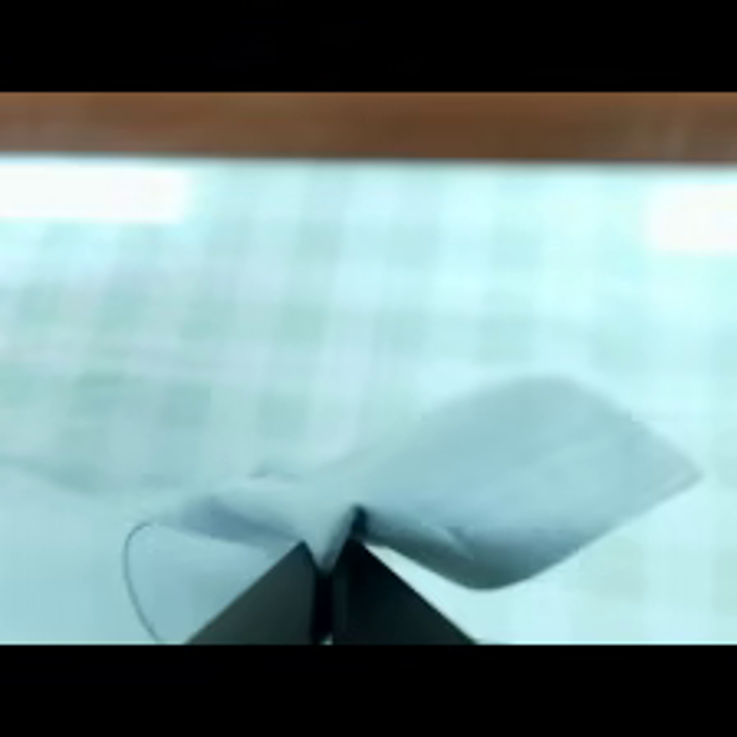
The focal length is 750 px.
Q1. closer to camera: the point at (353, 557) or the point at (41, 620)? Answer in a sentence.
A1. Checking the point at (353, 557) against the point at (41, 620), the one with less depth is the point at (353, 557).

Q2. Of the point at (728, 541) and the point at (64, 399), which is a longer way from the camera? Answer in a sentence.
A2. Ranking the point at (728, 541) and the point at (64, 399) by depth, the farther comes out as the point at (64, 399).

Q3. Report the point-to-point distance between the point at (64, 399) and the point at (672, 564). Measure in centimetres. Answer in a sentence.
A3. Measured in 3D, the distance from the point at (64, 399) to the point at (672, 564) is 47cm.

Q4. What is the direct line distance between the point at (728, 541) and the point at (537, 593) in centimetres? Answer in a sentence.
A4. In the real scene, the point at (728, 541) and the point at (537, 593) are separated by 12cm, point to point.

